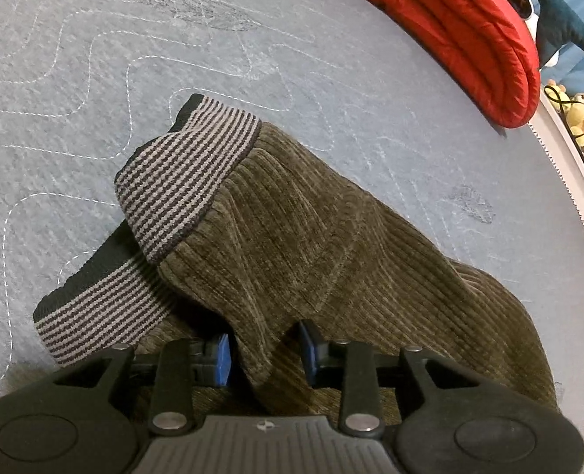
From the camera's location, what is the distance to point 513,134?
2.541 feet

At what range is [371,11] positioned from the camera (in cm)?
58.1

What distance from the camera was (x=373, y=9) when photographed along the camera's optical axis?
1.968 feet

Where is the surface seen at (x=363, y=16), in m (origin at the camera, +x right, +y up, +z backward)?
(0.153, 0.451, -0.539)

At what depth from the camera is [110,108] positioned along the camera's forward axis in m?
0.198

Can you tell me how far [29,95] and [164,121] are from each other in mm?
115

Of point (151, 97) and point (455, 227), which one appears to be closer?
point (151, 97)

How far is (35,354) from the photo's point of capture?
0.400ft

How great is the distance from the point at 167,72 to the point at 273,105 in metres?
0.103

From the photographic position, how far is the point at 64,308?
11.2 centimetres

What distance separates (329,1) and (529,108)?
1.736ft

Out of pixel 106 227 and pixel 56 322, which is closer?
pixel 56 322

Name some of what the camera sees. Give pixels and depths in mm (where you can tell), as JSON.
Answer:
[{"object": "dark blue plush", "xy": [562, 12]}, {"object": "grey quilted bed cover", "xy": [58, 62], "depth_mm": 186}]

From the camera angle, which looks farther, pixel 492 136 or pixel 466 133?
pixel 492 136

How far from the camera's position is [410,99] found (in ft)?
1.495

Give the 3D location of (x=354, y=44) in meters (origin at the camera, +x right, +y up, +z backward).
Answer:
(0.103, 0.306, -0.444)

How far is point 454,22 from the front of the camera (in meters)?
0.542

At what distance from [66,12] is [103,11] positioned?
0.041 meters
